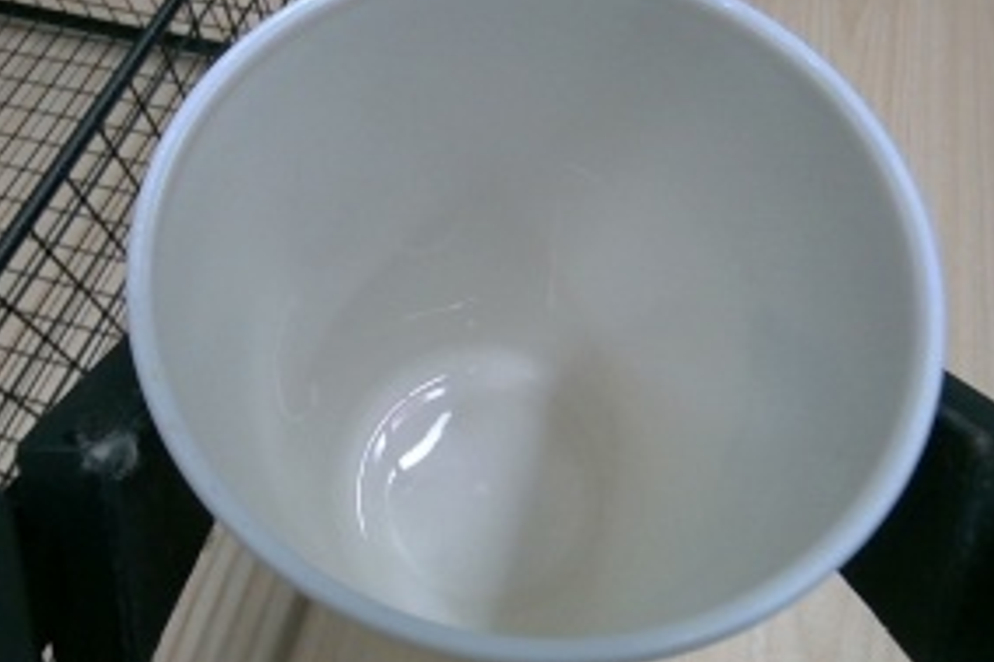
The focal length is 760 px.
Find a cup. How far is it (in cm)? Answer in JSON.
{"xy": [530, 295], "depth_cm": 11.7}
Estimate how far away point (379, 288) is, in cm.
10.4
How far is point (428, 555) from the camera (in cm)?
11.6
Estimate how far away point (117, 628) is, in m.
0.068
